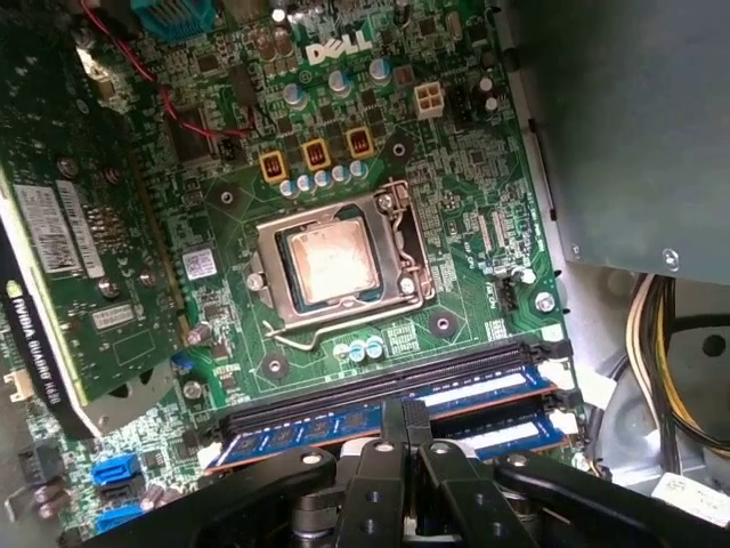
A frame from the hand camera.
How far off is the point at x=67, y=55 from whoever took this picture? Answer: Approximately 0.163 m
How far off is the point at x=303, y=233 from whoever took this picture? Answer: Approximately 0.186 m
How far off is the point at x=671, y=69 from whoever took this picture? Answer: Approximately 0.103 m
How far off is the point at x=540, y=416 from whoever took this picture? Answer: Approximately 0.177 m
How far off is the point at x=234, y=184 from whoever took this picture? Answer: Approximately 0.190 m
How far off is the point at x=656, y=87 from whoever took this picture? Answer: Approximately 0.109 m
